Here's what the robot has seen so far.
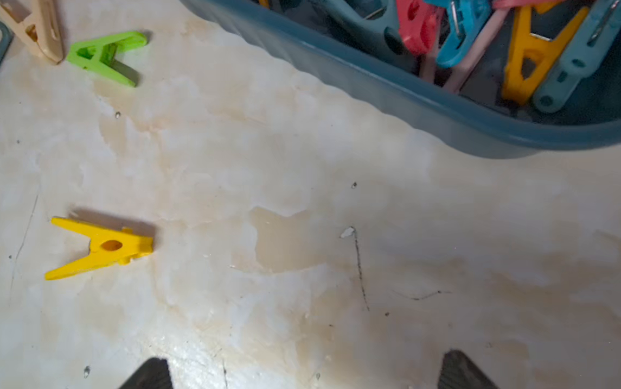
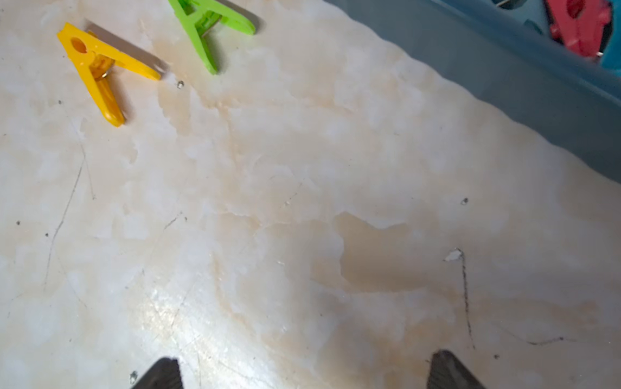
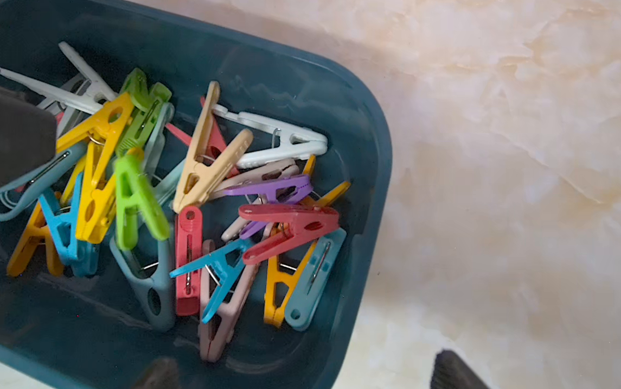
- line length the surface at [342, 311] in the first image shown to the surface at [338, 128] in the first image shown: 82 mm
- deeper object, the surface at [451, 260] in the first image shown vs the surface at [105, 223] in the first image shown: the surface at [105, 223] in the first image shown
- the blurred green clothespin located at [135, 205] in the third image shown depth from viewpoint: 211 mm
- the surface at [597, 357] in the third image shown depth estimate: 206 mm
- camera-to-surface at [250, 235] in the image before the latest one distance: 163 mm
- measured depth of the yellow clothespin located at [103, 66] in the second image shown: 177 mm
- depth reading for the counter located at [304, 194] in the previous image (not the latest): 162 mm
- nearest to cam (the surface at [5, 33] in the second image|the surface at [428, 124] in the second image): the surface at [428, 124] in the second image
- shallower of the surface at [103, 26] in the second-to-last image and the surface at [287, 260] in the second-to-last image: the surface at [287, 260] in the second-to-last image
